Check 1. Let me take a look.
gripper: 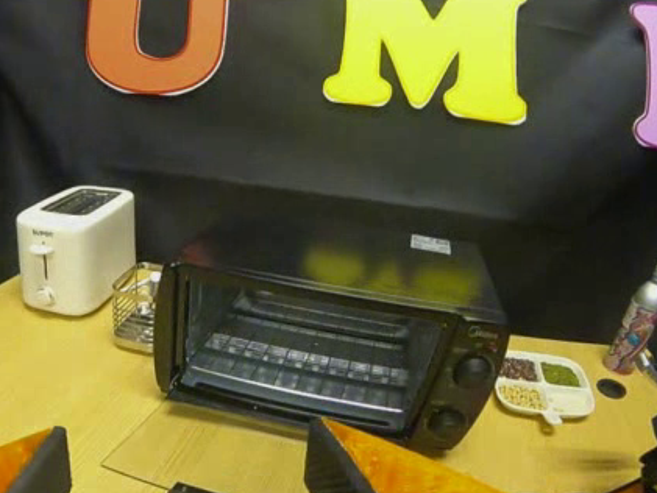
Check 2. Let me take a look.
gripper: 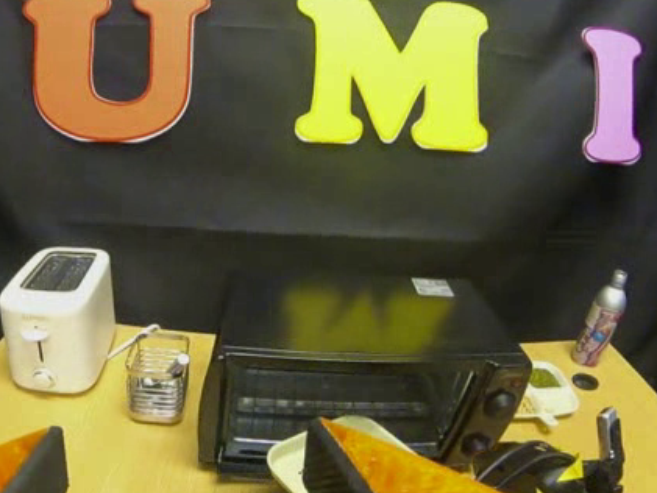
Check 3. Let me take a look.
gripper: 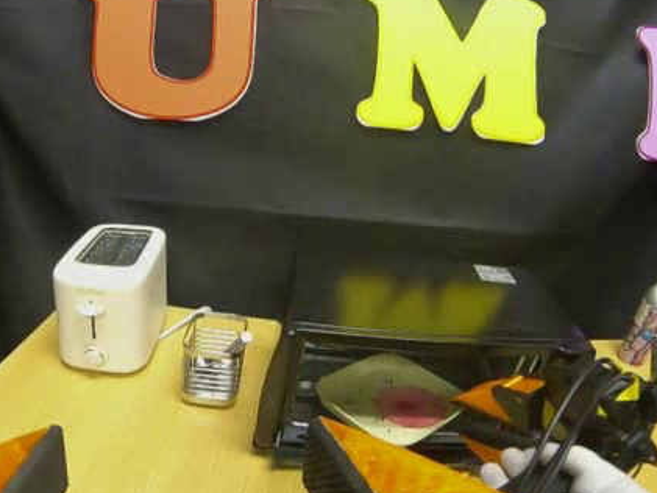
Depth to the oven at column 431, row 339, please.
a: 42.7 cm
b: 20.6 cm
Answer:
a
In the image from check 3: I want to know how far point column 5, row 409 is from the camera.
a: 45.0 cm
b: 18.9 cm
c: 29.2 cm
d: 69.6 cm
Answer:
a
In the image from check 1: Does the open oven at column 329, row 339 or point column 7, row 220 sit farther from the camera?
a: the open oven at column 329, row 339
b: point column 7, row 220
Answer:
b
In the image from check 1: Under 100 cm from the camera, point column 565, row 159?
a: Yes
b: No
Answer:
a
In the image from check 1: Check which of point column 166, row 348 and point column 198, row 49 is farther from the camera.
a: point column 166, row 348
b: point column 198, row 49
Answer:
b
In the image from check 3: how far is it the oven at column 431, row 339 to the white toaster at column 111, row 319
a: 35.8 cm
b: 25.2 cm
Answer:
a
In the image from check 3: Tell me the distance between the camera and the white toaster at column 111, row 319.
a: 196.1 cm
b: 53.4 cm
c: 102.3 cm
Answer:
b
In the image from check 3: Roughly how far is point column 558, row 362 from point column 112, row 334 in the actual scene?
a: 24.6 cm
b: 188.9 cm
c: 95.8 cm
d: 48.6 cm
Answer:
d
